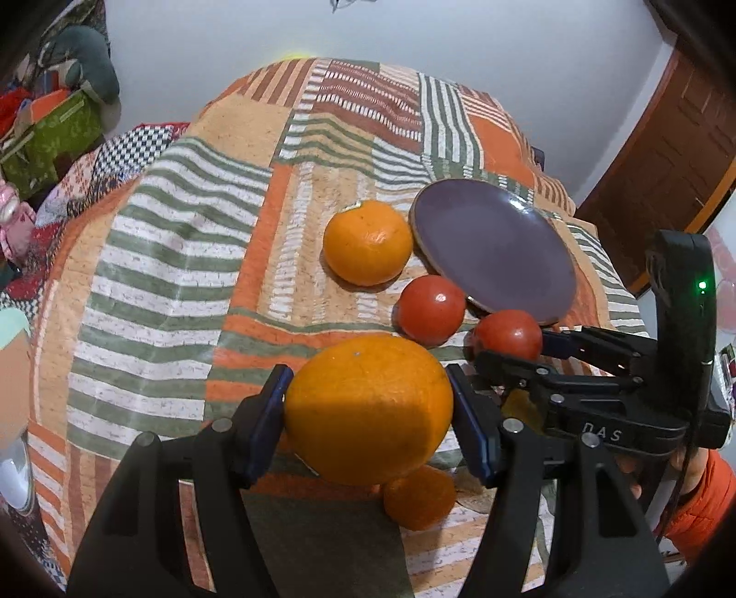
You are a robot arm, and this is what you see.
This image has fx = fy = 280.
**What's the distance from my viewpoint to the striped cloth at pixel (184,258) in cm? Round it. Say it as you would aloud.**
Eighteen centimetres

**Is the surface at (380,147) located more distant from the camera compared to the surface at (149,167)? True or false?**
True

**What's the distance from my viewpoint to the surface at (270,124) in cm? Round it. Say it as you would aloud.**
Twenty-nine centimetres

